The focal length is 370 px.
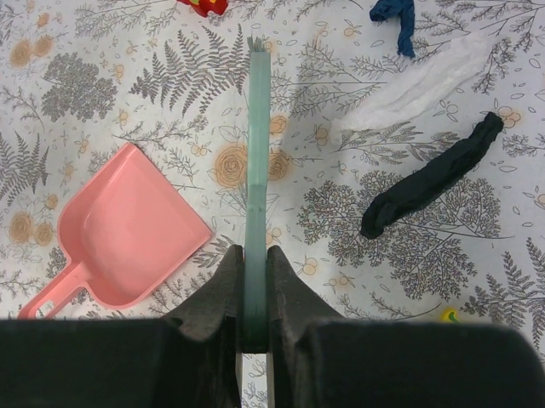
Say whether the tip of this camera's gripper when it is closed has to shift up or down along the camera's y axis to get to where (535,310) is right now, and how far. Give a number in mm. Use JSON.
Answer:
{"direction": "down", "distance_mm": 56}

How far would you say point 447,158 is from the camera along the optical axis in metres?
0.28

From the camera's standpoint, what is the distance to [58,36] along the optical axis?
0.46 metres

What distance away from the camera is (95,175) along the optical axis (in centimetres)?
39.0

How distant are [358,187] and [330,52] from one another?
0.13 metres

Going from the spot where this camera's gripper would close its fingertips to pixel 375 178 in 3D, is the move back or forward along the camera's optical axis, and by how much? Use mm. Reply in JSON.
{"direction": "forward", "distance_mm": 164}

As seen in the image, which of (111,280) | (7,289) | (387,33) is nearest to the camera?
(387,33)

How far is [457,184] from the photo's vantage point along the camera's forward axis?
292 millimetres

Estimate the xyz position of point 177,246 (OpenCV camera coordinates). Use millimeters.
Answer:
(-95, 42, 363)

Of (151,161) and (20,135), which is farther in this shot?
(20,135)

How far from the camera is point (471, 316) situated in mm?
276

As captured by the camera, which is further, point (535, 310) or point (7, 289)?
point (7, 289)

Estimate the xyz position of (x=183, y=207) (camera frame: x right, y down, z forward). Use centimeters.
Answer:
(-9.0, 0.4, 36.6)

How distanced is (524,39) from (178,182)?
1.052 feet

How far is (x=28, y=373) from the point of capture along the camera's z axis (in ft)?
0.10

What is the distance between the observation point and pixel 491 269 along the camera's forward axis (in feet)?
0.91

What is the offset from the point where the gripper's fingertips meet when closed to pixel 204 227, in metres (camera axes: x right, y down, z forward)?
(-0.059, 0.003, 0.206)

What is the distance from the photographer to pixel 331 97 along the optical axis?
0.34 meters

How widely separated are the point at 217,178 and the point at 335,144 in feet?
0.38

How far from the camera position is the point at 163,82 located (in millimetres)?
397

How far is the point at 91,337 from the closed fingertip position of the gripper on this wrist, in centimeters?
11.7

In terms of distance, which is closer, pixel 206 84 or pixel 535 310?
pixel 535 310

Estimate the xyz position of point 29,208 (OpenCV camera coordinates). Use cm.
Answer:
(-29.8, 0.6, 43.6)

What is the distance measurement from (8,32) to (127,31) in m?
0.21

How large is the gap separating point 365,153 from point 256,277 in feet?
0.75

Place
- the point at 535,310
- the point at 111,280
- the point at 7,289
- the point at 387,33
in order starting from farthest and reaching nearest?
the point at 7,289, the point at 111,280, the point at 387,33, the point at 535,310
